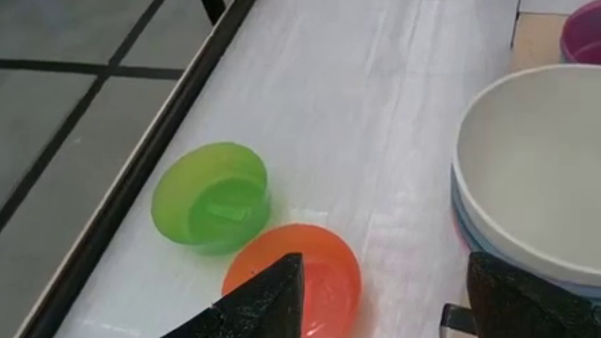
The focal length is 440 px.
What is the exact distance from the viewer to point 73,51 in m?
2.000

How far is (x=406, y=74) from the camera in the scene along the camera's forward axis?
0.507 metres

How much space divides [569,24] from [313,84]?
0.278m

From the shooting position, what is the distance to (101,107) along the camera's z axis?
1728 mm

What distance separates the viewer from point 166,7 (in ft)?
6.665

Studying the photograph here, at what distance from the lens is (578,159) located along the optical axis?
26.1cm

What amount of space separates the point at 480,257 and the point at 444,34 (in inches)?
19.32

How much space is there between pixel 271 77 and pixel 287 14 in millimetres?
122

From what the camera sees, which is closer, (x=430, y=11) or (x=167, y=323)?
(x=167, y=323)

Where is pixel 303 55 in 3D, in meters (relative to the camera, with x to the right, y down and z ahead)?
(0.006, -0.144, 0.569)

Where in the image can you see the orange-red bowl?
[303, 288]

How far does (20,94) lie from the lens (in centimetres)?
190.0

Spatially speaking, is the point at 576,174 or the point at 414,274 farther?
the point at 414,274

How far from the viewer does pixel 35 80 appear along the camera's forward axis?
6.363ft

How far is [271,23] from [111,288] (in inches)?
15.59

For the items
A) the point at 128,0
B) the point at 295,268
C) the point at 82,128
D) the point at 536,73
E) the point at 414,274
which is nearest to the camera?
the point at 295,268

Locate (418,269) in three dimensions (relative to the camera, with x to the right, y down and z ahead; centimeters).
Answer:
(10.4, 8.9, 37.1)

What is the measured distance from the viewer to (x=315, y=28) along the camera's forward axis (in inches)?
23.44
